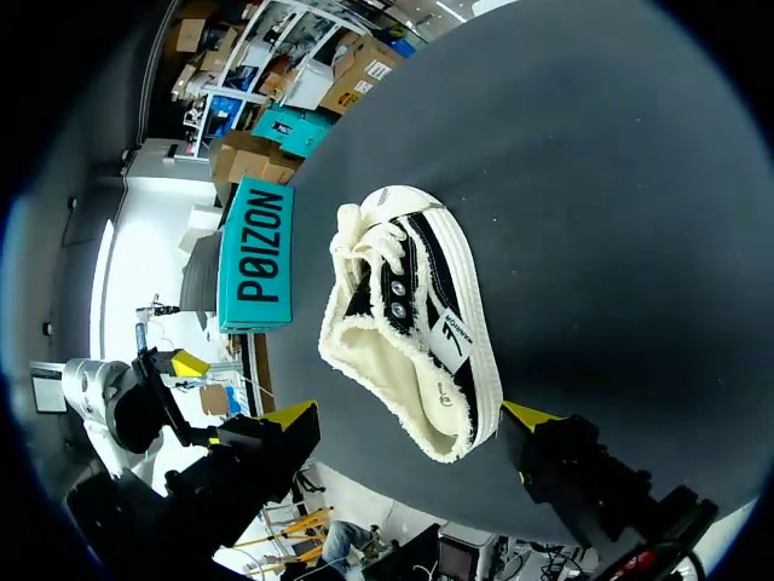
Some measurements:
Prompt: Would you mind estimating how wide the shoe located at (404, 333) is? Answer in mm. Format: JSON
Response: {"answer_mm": 133}

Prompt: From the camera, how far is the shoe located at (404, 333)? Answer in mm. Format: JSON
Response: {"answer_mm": 149}

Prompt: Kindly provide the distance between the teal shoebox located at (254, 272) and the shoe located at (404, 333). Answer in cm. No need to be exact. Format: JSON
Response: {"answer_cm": 44}

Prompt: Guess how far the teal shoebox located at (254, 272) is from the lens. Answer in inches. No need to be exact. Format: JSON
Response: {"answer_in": 18}

